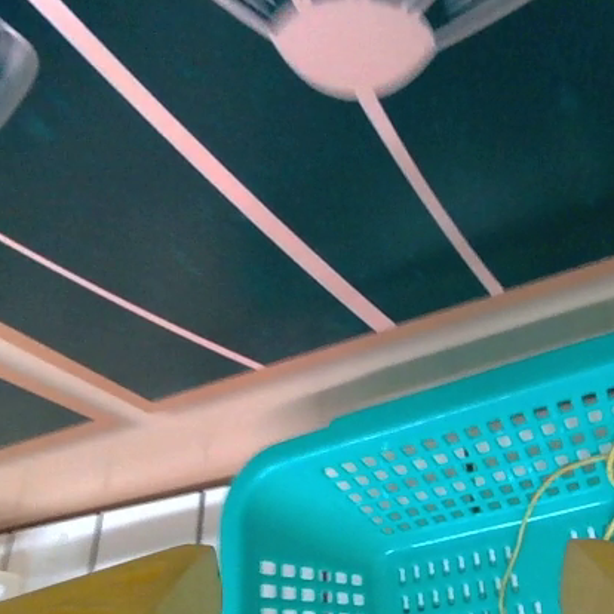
Determine how far the end effector tips are from the teal basket at (x=371, y=527). A rough figure will do.
approximately 240 mm
